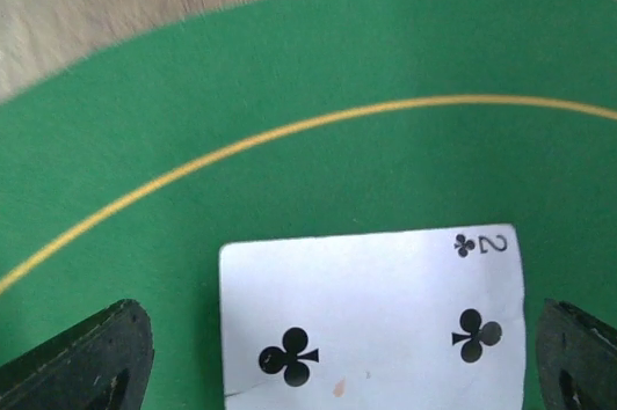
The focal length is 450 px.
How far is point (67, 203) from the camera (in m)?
0.112
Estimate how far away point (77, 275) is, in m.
0.113
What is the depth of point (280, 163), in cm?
12.2
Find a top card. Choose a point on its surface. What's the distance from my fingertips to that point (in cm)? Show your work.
Where the fingertips would meet: pixel (345, 328), depth ≈ 9.5 cm
Top card: pixel (369, 338), depth ≈ 12.5 cm
Forward = object depth - fingertip depth = 12.5 - 9.5 = 3.0 cm
Right of the fingertips ≈ 0.7 cm
Down from the fingertips ≈ 1.4 cm
Total distance = √(forward² + right² + down²) = √(3.0² + 0.7² + 1.4²) = 3.4 cm
